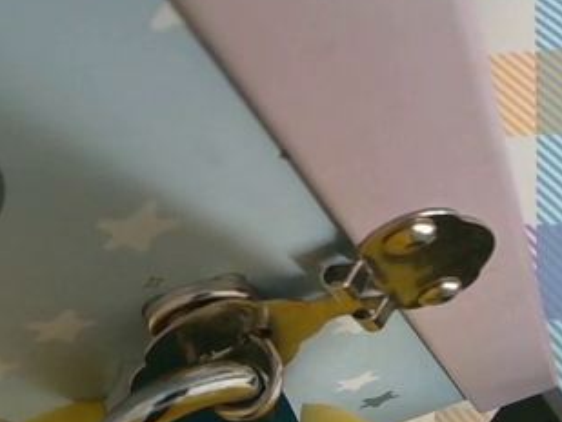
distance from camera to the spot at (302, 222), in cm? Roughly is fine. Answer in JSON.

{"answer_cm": 8}

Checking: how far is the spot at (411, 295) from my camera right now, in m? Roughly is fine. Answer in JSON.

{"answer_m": 0.09}

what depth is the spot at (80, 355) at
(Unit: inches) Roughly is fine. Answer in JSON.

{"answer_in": 3}

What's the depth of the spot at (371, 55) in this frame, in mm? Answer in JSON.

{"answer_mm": 61}

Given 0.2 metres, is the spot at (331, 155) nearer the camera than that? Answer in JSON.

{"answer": true}

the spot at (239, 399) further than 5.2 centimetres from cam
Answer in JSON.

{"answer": true}

